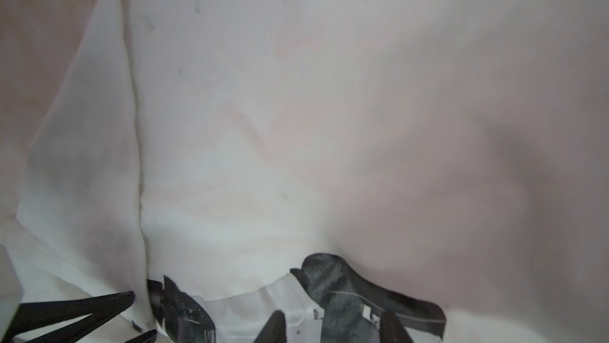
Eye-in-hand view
[request] From the wrist camera's point of view, how high or low is the white T-shirt at (324, 125) relative to the gripper's aim, in centimetres? Number only. Positive means up.
[reply] 6.3
[request] With 7.3 cm more along my pointing direction, would I still be short of the white T-shirt at (324, 125)?
[reply] No
